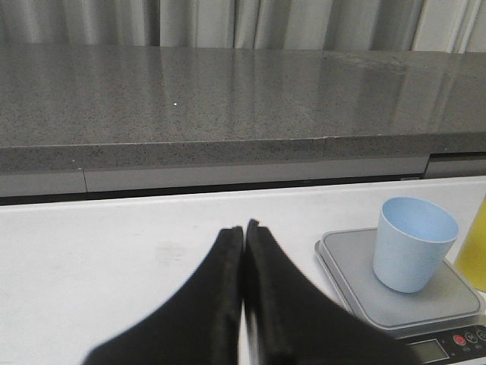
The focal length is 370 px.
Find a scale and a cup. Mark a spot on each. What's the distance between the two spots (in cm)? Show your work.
Scale: at (437, 319), depth: about 37.5 cm
Cup: at (418, 239), depth: about 34.8 cm
Gap across the image: about 9.1 cm
Depth gap = 37.5 - 34.8 = 2.7 cm
Distance = sqrt(gap across the image^2 + depth gap^2) = sqrt(9.1^2 + 2.7^2) = 9.5 cm
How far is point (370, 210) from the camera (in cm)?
59.6
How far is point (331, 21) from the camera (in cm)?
117.2
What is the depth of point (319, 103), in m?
0.738
